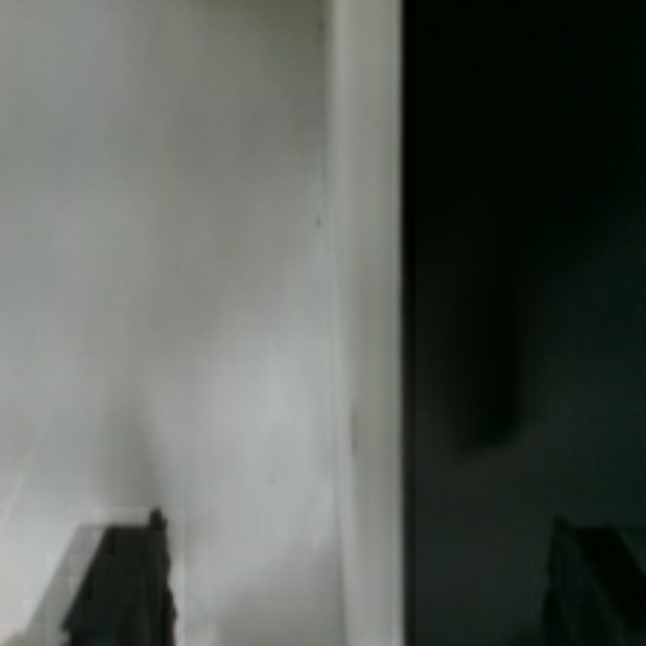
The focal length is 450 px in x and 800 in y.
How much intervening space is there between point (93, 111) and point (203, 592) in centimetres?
6.3

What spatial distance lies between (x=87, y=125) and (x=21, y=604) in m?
0.063

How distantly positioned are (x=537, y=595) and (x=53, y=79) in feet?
0.409

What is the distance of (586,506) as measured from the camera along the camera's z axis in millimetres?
112

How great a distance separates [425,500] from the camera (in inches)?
4.21

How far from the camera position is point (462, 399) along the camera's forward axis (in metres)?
0.103

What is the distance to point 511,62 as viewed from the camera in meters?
0.088

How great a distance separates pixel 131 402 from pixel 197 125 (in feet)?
0.117

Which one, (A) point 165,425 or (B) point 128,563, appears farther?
(A) point 165,425

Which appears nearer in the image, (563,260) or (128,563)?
(128,563)

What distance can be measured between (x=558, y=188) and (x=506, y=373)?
25 millimetres

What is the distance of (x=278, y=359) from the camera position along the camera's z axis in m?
0.094

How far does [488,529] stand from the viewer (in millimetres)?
110

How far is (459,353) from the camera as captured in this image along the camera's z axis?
0.100 meters

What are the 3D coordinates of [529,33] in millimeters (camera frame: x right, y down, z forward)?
(39, -31, 88)

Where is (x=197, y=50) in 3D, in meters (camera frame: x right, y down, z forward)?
(-0.024, -0.027, 0.083)

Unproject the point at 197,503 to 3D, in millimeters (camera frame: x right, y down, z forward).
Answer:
(-29, 23, 101)

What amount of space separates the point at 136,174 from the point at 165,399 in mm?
27

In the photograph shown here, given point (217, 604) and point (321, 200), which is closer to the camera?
point (321, 200)

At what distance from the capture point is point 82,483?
0.097m

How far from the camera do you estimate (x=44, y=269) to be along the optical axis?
88 millimetres
